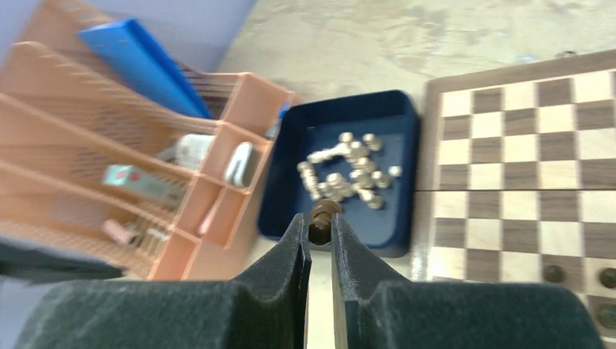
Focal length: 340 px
The point at [160, 69] closer than 30 cm to the lens? Return a boolean.
=> false
The point at [588, 36] closer than 80 cm to the lens? Return a boolean.
=> true
The point at [545, 68] closer than 60 cm to the lens? Return a boolean.
=> true
The point at [182, 140] closer than 30 cm to the lens? Return a boolean.
=> false
The point at [596, 117] closer than 20 cm to the lens? Return a boolean.
=> false
The point at [413, 274] closer than 60 cm to the lens? Return a boolean.
=> true
